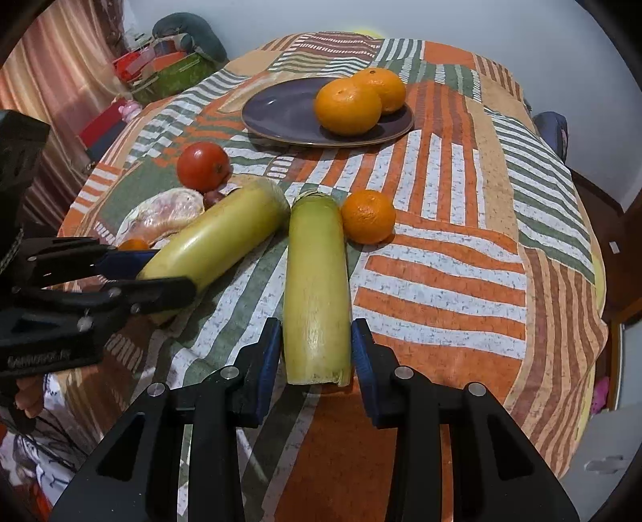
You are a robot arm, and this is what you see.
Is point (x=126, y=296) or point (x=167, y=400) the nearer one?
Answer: point (x=167, y=400)
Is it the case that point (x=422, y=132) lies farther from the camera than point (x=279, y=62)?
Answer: no
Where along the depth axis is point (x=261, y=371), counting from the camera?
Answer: 7.9 cm
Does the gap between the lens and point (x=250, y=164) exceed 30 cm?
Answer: no
